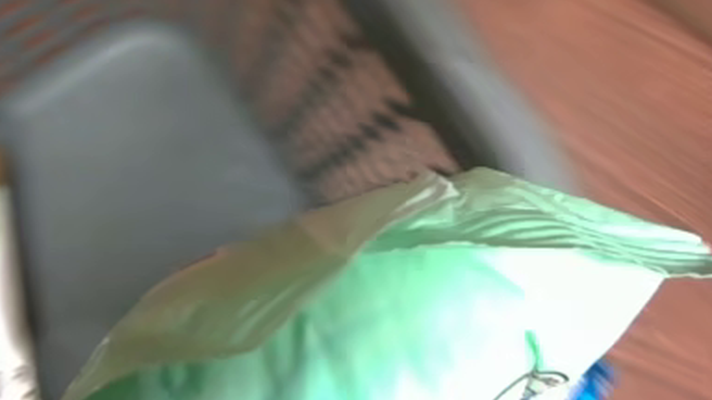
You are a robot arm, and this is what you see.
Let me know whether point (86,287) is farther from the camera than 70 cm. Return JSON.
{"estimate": false}
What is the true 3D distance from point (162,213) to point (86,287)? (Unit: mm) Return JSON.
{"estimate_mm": 69}
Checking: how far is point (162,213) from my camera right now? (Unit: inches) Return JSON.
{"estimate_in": 16.4}
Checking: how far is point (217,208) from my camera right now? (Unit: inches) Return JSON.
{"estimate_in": 16.7}
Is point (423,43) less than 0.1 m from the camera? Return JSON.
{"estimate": false}
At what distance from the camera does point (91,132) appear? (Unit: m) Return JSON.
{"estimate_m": 0.413}
